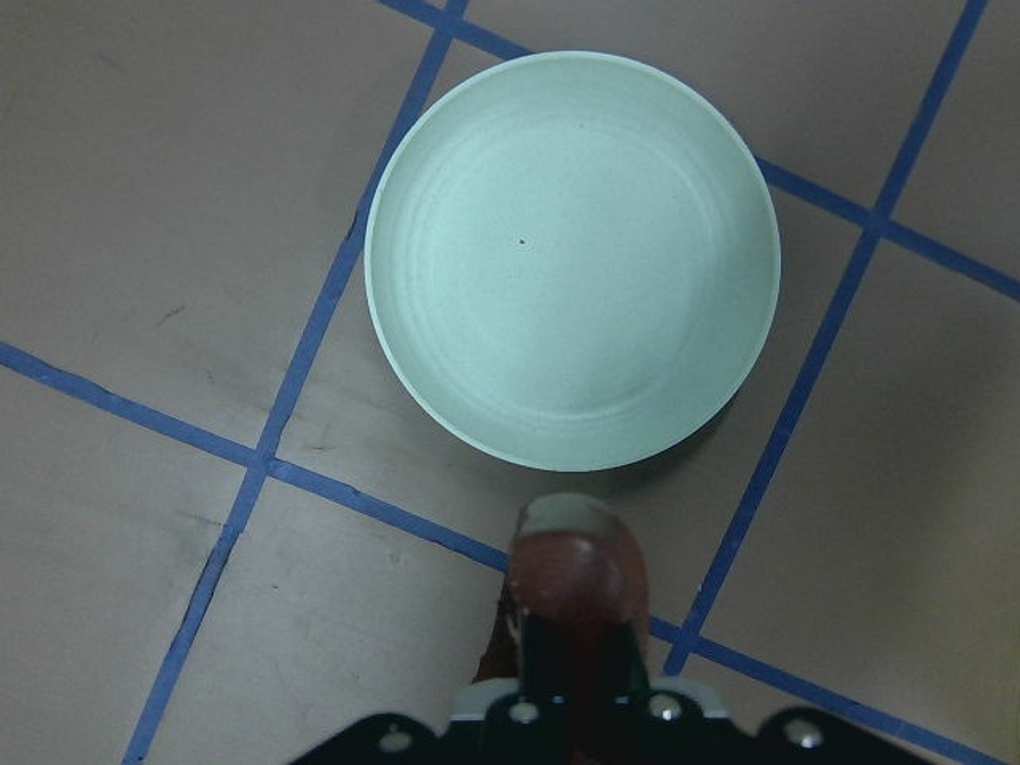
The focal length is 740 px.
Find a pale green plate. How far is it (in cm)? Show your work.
Location: (571, 246)
Endpoints: (572, 51), (572, 469)
Apparent size = 469 - 51 = 418 px
Physical size ≈ 19.9 cm
Distance = focal length × physical size / apparent size = 740 × 19.9 / 418 = 35.2 cm
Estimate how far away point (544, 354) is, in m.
0.375
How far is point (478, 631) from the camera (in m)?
0.385
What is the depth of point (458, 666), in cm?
38.6
